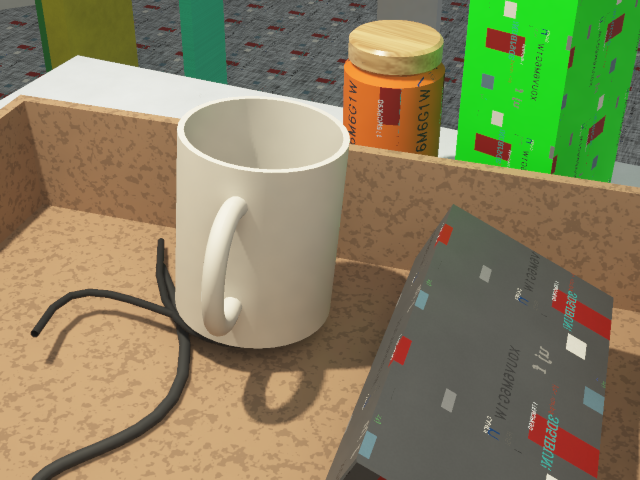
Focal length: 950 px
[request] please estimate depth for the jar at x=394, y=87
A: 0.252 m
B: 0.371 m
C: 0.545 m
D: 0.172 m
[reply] C
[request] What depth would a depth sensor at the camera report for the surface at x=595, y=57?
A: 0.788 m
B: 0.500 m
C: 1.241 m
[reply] B
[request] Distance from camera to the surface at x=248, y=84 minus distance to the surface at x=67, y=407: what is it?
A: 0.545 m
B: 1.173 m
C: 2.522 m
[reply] C
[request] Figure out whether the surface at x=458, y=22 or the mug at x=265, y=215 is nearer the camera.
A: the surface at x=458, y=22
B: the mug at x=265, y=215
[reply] B
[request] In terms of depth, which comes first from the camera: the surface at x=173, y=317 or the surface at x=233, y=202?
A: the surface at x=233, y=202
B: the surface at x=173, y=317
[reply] A
